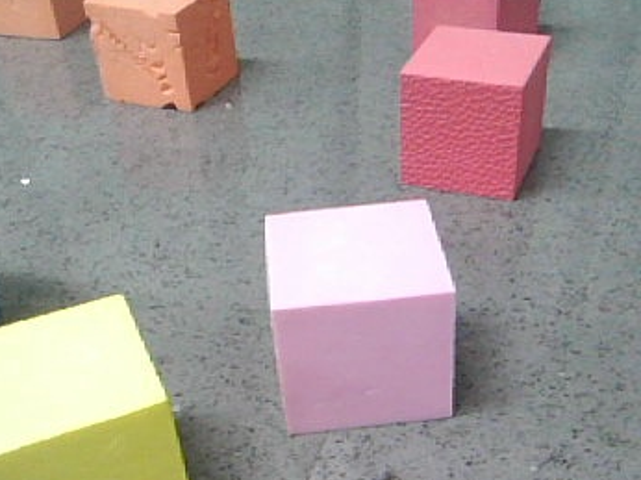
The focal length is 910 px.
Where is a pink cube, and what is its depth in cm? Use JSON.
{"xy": [360, 286], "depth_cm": 30.7}
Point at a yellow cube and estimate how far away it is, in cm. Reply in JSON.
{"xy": [63, 434], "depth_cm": 26.0}
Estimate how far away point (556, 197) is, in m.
0.458
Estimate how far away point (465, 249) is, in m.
0.427
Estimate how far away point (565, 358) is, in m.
0.365
